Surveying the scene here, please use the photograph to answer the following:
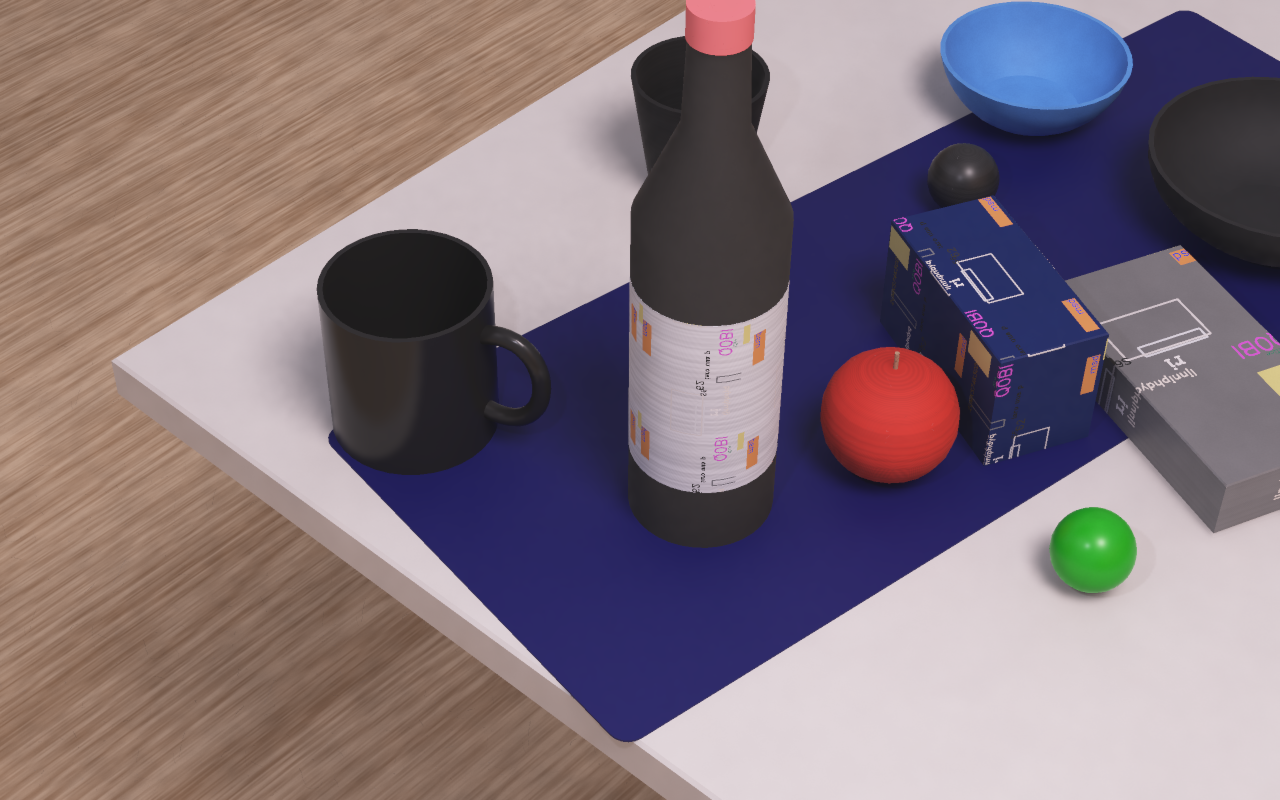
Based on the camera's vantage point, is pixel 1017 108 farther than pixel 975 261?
Yes

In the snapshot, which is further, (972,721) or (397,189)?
(397,189)

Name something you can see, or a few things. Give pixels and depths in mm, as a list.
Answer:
- ball [962,175]: 1287 mm

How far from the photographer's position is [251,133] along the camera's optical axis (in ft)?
8.420

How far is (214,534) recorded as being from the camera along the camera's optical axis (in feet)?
6.870

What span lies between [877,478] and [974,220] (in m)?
0.165

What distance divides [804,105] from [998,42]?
0.442 feet

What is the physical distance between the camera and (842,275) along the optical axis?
4.183ft

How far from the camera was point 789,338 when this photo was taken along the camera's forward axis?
123.4 cm

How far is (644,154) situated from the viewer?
1.320 m

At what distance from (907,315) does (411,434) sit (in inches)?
11.15

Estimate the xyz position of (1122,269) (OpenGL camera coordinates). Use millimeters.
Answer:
(271, 73, -1226)

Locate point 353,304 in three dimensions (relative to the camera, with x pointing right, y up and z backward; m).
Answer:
(-0.153, 0.051, -1.165)

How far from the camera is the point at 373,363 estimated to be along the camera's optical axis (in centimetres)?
110.0

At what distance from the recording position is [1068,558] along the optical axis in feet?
3.524

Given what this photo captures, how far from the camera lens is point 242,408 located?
3.901 feet

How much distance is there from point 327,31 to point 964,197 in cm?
158.3

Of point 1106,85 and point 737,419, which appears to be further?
point 1106,85
